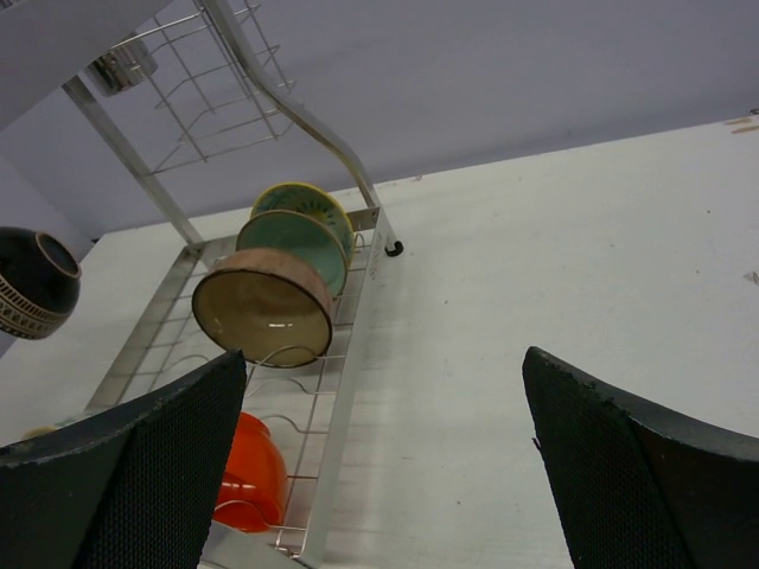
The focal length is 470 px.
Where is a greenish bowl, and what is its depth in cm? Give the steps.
Location: (282, 230)
Edges: (247, 220), (347, 268)
Size in the image = √((347 - 247)² + (268 - 220)²) = 111 px
Real size ≈ 10.9 cm
Distance from the camera = focal length × real size / size in the image = 470 × 10.9 / 111 = 46.2 cm
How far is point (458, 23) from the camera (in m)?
0.55
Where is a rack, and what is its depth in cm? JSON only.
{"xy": [304, 403], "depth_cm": 47.5}
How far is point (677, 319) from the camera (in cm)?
40.4
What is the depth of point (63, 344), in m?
0.70
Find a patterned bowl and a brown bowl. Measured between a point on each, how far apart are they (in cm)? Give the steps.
Patterned bowl: pixel (304, 198), depth ≈ 48.7 cm
Brown bowl: pixel (262, 302), depth ≈ 44.9 cm
Gap across the image ≈ 11.3 cm
Depth gap = 48.7 - 44.9 = 3.8 cm
Total distance = √(gap across the image² + depth gap²) = √(11.3² + 3.8²) = 11.9 cm
